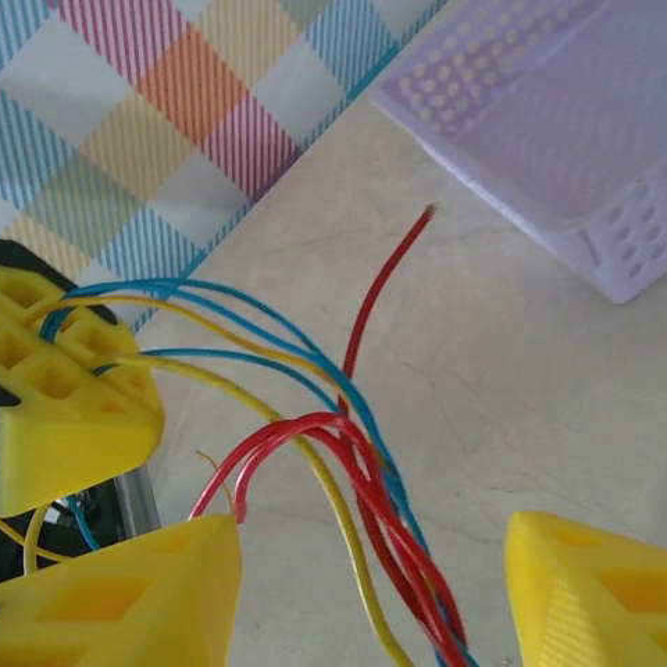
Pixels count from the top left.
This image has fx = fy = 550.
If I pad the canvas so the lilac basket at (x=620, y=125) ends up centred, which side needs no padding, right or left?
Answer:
Left.
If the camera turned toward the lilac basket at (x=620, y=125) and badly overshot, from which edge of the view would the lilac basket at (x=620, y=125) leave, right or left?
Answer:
Left.
